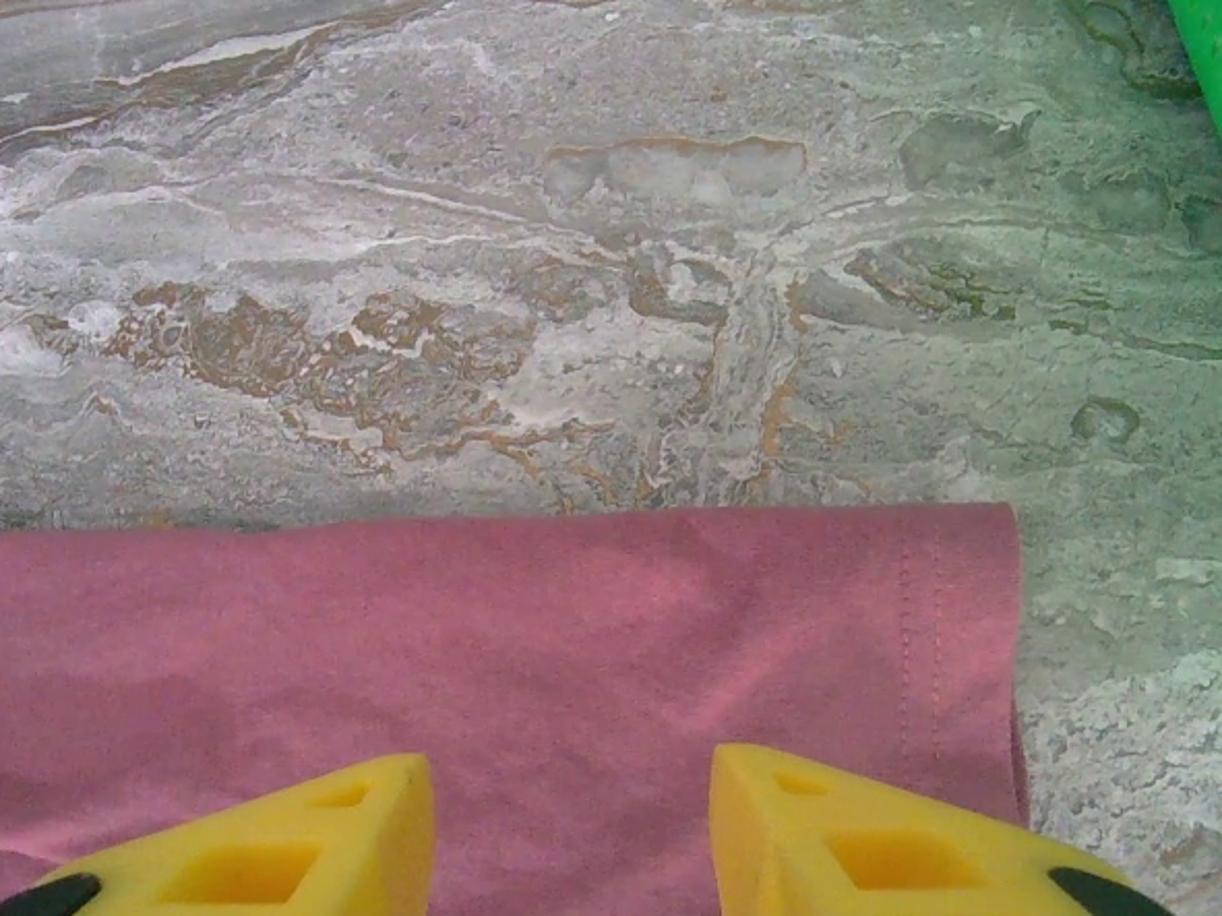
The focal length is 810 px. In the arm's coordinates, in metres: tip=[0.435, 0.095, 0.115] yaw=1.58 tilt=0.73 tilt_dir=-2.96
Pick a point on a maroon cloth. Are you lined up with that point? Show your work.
Maroon cloth: at (108, 687)
Spot straight below the gripper: (636, 750)
Error right in the picture ≈ -0.134 m
Error up in the picture ≈ 0.016 m
Picture right, in the arm's axes = (cos(yaw), sin(yaw)) = (cos(1.58), sin(1.58)) = (-0.009, 1.000)
Picture up, in the arm's axes = (-sin(yaw), cos(yaw)) = (-1.000, -0.009)
Move = error right × picture right + error up × picture up = -0.134 × (-0.009, 1.000) + 0.016 × (-1.000, -0.009) = (-0.015, -0.134) m
New position = tip + move = (0.435, 0.095) + (-0.015, -0.134) = (0.420, -0.039) m
Distance to move = √((-0.015)² + (-0.134)²) = 0.135 m
Lined up (within 0.02 m)? 0.135 ≥ 0.02, so no
